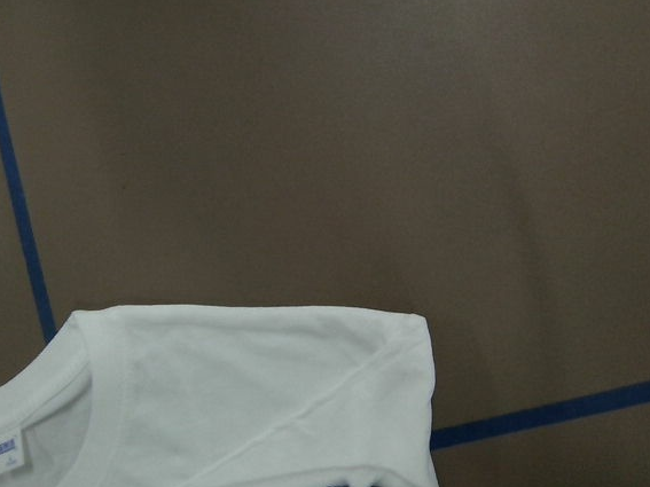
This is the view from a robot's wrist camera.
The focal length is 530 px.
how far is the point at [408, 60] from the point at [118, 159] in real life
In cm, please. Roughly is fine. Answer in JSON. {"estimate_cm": 18}
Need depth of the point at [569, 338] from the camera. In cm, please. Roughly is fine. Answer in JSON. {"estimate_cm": 27}
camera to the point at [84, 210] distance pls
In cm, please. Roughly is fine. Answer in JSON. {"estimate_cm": 33}
